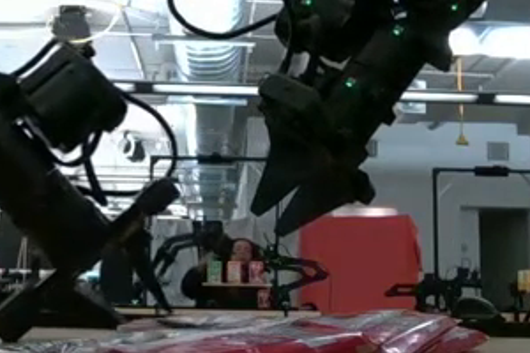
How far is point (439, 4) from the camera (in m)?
0.47
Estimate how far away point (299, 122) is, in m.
0.46
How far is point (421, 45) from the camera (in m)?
0.49
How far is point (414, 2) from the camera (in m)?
0.48
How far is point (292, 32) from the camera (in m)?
0.53
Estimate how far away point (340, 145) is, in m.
0.53
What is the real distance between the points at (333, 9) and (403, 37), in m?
0.07
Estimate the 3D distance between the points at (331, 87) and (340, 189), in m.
0.09
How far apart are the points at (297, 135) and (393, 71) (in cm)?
10.8
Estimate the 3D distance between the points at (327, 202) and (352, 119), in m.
0.08
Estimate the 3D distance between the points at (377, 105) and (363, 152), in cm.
4.3
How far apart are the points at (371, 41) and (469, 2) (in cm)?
9.2
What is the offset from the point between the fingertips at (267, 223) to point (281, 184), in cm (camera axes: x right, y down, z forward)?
0.9, -3.0, -4.2
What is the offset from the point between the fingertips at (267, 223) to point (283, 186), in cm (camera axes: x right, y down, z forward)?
1.0, -2.9, -4.3
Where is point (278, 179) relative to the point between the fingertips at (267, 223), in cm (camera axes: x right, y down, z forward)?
0.6, -3.5, -4.0
